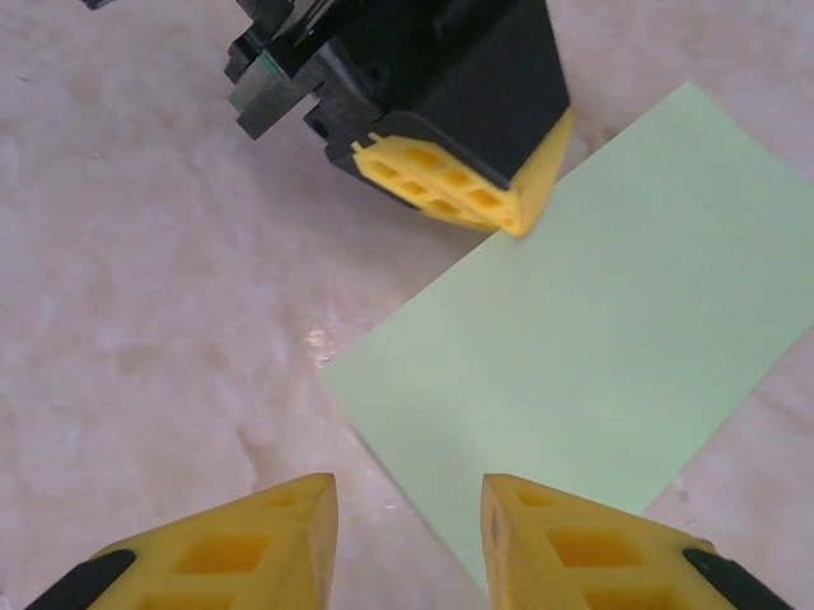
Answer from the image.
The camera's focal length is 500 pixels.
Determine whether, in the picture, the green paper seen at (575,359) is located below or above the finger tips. In the picture, the green paper seen at (575,359) is above the finger tips.
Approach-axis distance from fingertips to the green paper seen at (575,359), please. Along the tool axis, the green paper sits beyond the tool tip by 8.1 cm.
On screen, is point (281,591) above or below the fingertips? Point (281,591) appears below the fingertips in the image.
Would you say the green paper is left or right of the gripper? The green paper lies to the gripper's right.
